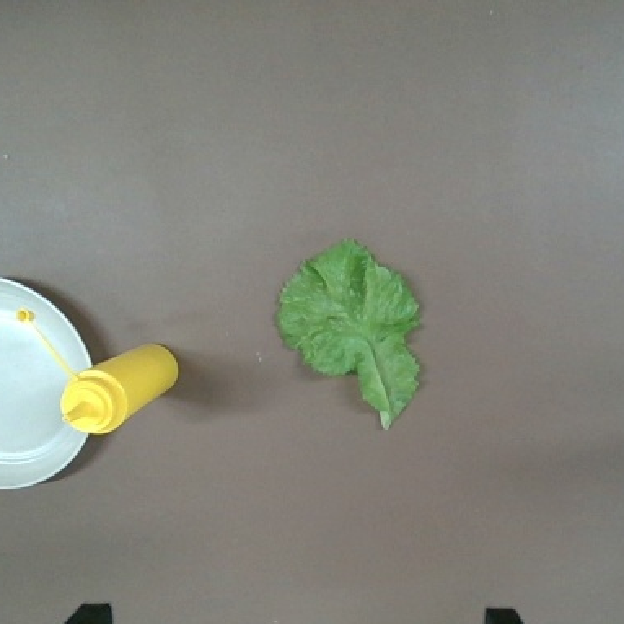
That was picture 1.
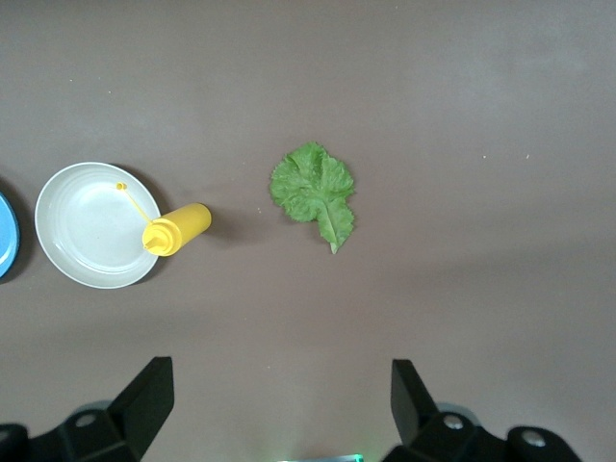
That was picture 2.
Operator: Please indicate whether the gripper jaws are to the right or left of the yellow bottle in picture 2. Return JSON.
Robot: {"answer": "right"}
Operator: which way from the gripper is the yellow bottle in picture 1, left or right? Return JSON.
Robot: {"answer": "left"}
